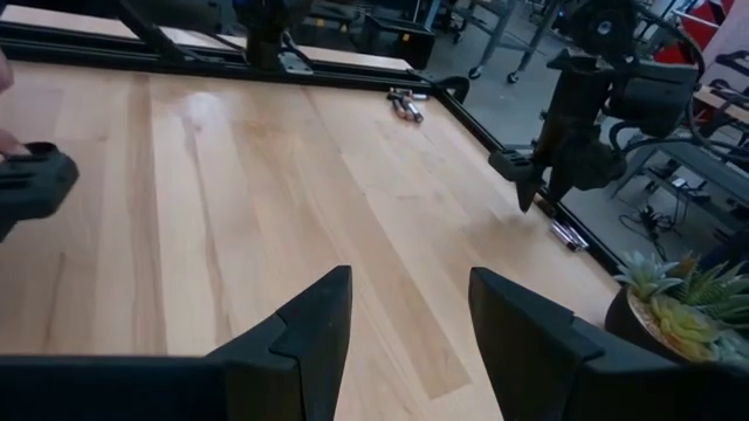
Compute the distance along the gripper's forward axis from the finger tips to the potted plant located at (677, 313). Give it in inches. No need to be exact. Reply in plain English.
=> Along where the gripper points, the separation between its tips and the potted plant located at (677, 313) is 8 in.
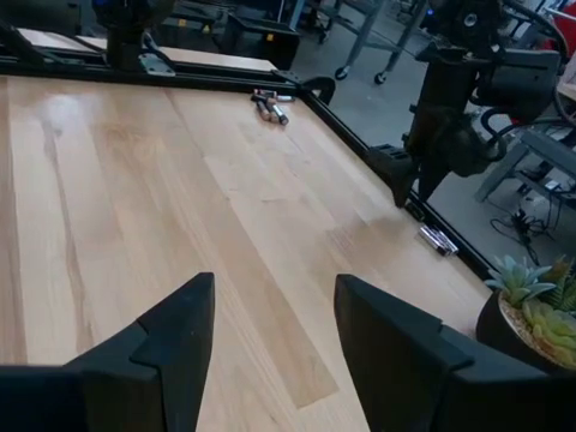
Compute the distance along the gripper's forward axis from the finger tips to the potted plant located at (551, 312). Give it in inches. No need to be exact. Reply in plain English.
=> Along where the gripper points, the separation between its tips and the potted plant located at (551, 312) is 9 in.
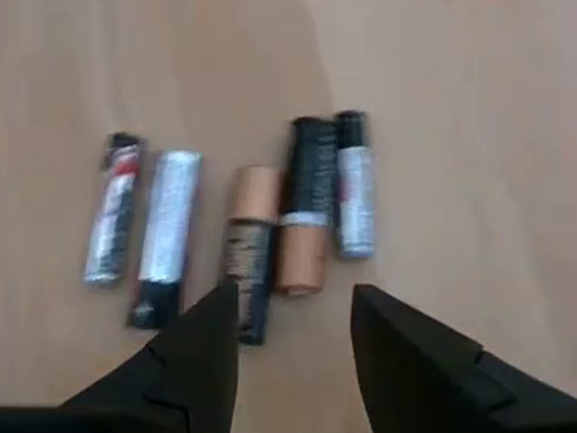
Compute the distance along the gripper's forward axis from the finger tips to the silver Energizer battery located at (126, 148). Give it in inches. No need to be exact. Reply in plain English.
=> Along where the gripper points, the separation between its tips and the silver Energizer battery located at (126, 148) is 2 in.
